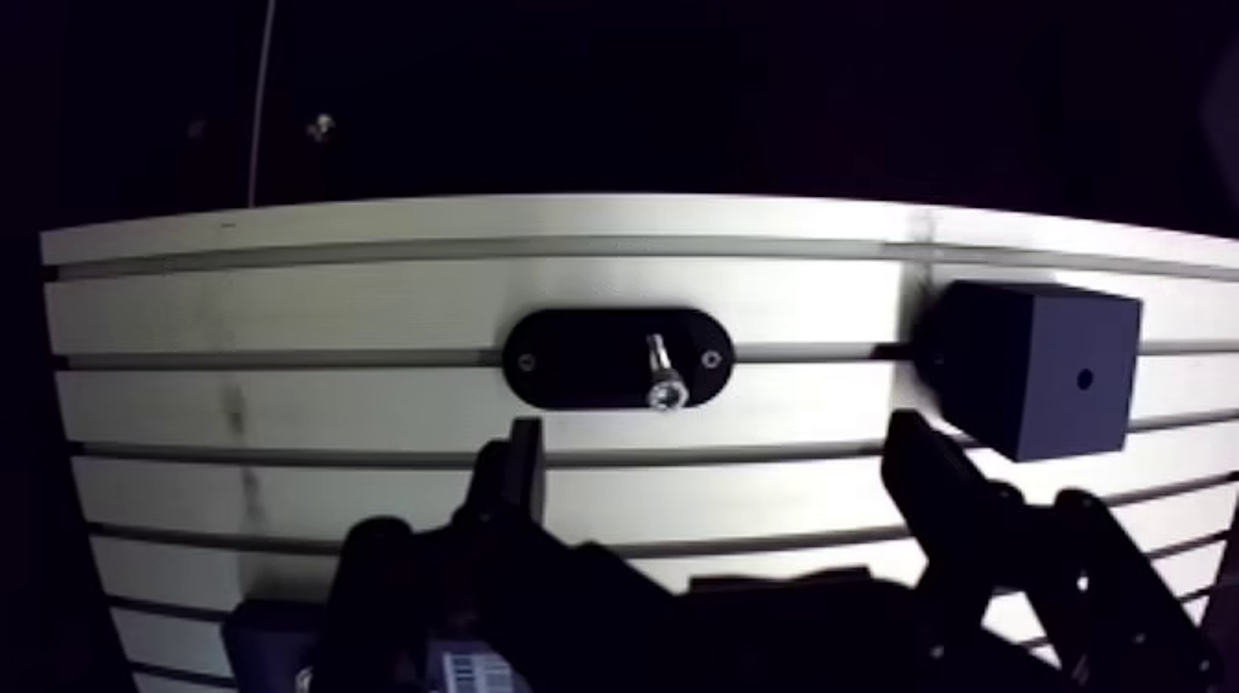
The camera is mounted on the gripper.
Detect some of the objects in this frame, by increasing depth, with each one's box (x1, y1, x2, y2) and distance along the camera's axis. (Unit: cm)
- black box: [913, 282, 1141, 461]; 26.2 cm
- metal bolt: [647, 334, 690, 411]; 27.8 cm
- metal bolt: [306, 114, 336, 144]; 30.3 cm
- black oval plate: [502, 308, 736, 411]; 31.3 cm

